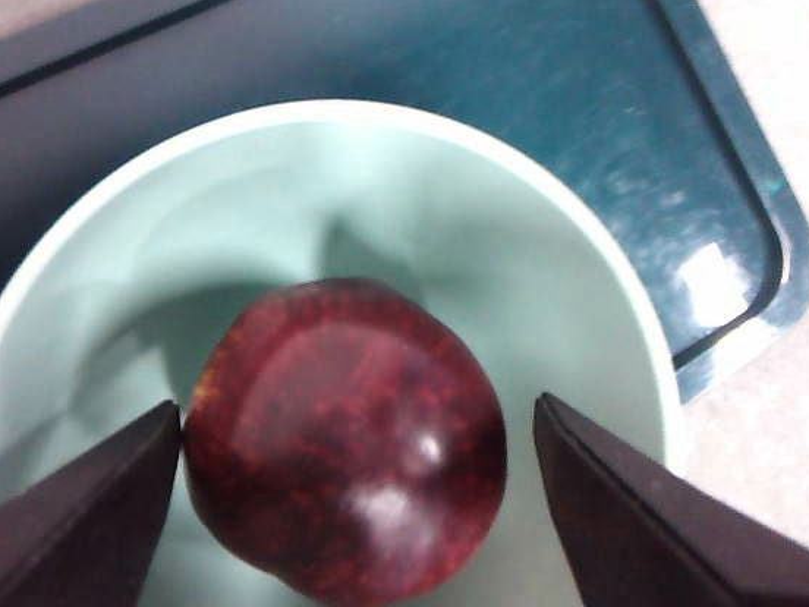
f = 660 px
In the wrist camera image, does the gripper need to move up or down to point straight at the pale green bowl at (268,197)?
up
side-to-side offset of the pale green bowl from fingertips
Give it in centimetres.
2.0 left
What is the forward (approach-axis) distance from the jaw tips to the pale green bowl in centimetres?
2.6
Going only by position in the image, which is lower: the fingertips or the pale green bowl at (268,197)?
the fingertips
